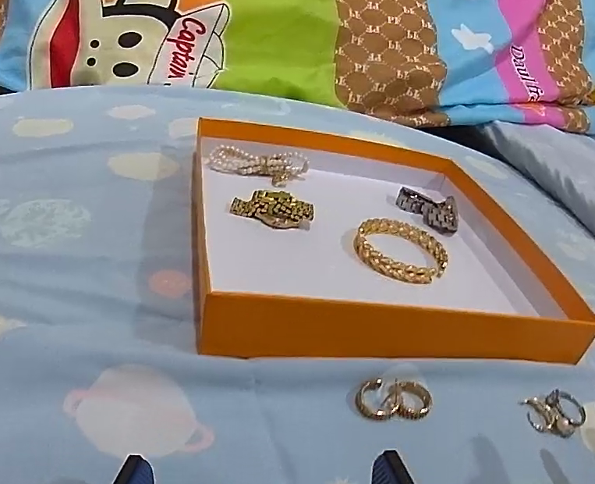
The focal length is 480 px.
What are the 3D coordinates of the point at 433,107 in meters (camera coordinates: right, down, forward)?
(0.172, -0.175, 0.578)

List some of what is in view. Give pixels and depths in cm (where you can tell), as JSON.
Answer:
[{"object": "silver watch ring", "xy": [428, 208]}, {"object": "orange box", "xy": [385, 341], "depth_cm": 19.0}, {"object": "gold braided bangle", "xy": [402, 251]}]

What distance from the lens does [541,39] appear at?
69.3cm

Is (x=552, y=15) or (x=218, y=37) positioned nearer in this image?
(x=218, y=37)

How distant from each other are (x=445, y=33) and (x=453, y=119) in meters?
0.134

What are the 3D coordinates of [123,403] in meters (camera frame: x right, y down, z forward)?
(-0.061, 0.055, 0.152)

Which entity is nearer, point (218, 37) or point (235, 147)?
point (235, 147)

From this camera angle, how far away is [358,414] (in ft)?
0.559

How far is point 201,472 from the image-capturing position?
0.137 meters

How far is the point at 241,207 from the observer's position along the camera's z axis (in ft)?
0.922

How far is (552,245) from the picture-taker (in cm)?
37.2

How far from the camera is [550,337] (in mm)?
211

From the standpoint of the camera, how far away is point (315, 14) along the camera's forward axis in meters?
0.536

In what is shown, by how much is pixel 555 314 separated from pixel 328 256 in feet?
0.456

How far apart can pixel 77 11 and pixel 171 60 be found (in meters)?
0.118

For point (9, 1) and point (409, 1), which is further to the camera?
point (409, 1)

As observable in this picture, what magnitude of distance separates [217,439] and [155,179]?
0.195 metres

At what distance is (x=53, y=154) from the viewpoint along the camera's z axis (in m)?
0.303
